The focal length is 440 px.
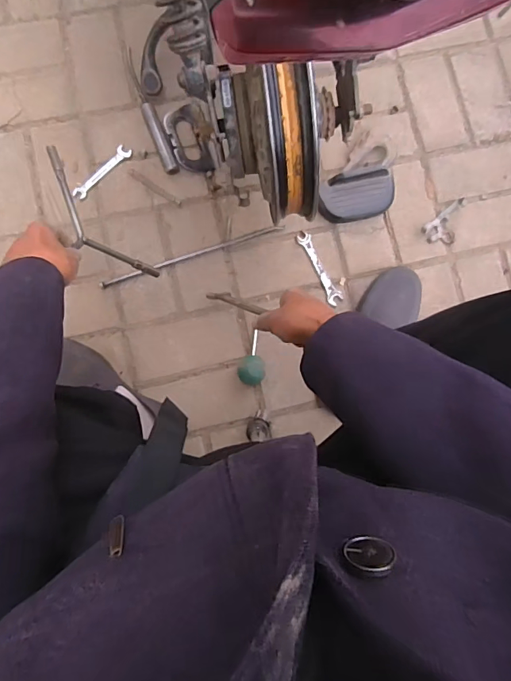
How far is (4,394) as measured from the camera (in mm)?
307

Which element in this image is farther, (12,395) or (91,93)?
(91,93)

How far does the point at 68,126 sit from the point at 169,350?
461 mm

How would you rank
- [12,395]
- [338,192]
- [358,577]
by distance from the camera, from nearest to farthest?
[358,577], [12,395], [338,192]

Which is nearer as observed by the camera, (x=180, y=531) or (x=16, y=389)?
(x=180, y=531)

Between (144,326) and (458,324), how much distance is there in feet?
1.705

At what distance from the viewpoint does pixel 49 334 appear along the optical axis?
1.270ft

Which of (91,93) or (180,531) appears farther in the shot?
(91,93)

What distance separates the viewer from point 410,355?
1.259ft

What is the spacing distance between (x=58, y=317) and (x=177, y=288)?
385 mm

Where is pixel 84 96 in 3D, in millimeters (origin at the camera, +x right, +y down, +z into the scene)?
(-323, -461, 813)

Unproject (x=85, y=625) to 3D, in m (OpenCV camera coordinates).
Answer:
(-0.062, 0.104, 0.171)

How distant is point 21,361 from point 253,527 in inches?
9.14

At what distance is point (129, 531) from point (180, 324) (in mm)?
605

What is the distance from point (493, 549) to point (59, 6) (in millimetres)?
1089

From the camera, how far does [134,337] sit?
0.791 metres

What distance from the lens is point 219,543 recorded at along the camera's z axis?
0.634ft

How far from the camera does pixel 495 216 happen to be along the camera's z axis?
83.9cm

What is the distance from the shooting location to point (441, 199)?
0.823 meters

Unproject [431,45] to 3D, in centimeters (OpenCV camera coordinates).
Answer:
(35.2, -58.9, 84.2)

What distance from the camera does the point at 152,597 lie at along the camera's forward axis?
17.7 cm

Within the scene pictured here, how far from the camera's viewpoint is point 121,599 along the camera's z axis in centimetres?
17.8

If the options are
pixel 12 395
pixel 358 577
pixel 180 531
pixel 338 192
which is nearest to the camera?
pixel 358 577
